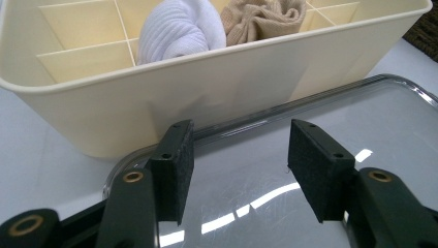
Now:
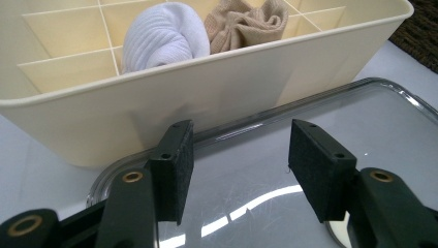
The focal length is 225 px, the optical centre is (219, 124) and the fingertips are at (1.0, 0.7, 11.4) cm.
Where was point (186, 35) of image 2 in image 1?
[202, 28]
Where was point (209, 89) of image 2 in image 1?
[225, 81]
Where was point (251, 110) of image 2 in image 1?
[265, 104]
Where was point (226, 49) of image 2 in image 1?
[243, 41]
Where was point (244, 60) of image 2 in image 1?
[262, 52]
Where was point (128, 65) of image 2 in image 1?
[144, 57]
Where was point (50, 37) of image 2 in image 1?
[65, 29]
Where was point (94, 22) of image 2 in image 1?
[109, 14]
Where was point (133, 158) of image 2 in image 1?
[148, 150]
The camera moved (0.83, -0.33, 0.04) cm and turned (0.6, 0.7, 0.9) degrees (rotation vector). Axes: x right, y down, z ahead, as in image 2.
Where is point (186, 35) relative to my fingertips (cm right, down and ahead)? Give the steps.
In image 1: (202, 28)
Lens distortion: small
With the camera's turn undone = (202, 28) rotated by (-0.6, -0.7, -0.9) degrees = (198, 31)
Shift in x = 198 - 186 = 12 px
Pixels from centre = 198 - 219 = -21 px
Depth = (focal length * move right - pixels from centre * move ahead) / shift = (225 * 0.83 - (-21) * 0.04) / 12 = (186.75 - (-0.84)) / 12 = 187.59 / 12 = 15.6 cm
Right of the camera = (x - centre x) * depth / focal length = (186 - 219) * 15.6 / 225 = -2.3 cm
Down from the camera = (y - centre y) * depth / focal length = (35 - 124) * 15.6 / 225 = -6.2 cm
Offset = (right, down, depth) - fingertips = (-2.3, -6.2, 15.6) - (1.0, 0.7, 11.4) = (-3.3, -6.9, 4.2) cm
Is that point where the fingertips would close? no
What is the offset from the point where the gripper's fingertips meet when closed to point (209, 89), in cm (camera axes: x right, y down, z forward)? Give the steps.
In image 1: (225, 81)
Lens distortion: small
With the camera's turn undone = (225, 81) rotated by (-0.6, -0.7, -0.9) degrees = (222, 83)
Shift in x = 222 - 209 = 13 px
Pixels from centre = 222 - 219 = 3 px
Depth = (focal length * move right - pixels from centre * move ahead) / shift = (225 * 0.83 - 3 * 0.04) / 13 = (186.75 - 0.12) / 13 = 186.63 / 13 = 14.4 cm
Right of the camera = (x - centre x) * depth / focal length = (209 - 219) * 14.4 / 225 = -0.6 cm
Down from the camera = (y - centre y) * depth / focal length = (89 - 124) * 14.4 / 225 = -2.2 cm
Offset = (right, down, depth) - fingertips = (-0.6, -2.2, 14.4) - (1.0, 0.7, 11.4) = (-1.6, -2.9, 3.0) cm
Is that point where the fingertips would close? no
